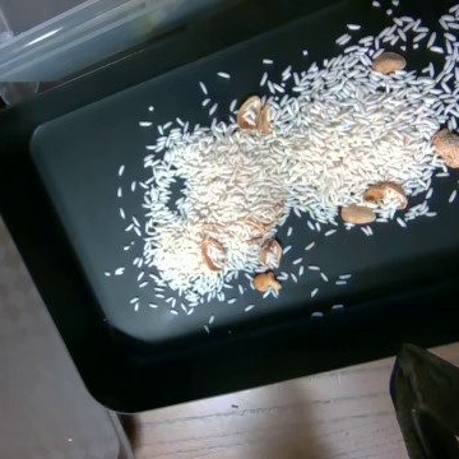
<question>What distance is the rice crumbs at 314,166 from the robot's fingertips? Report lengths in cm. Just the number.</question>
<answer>16.6</answer>
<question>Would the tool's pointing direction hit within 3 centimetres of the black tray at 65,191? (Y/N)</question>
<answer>N.</answer>
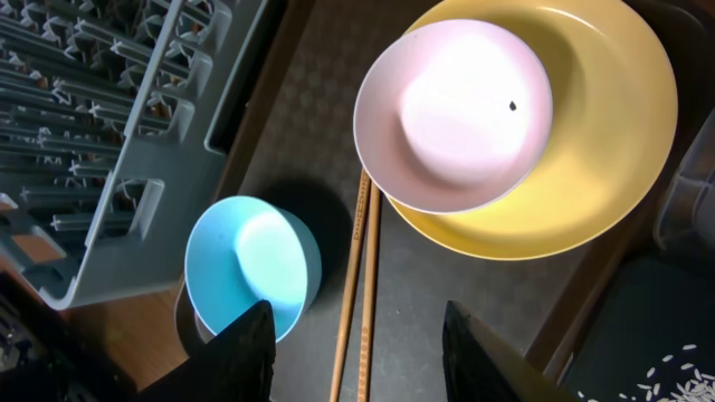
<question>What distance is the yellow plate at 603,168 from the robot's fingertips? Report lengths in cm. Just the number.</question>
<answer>21.4</answer>
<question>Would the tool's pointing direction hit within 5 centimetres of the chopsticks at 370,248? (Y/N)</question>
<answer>N.</answer>
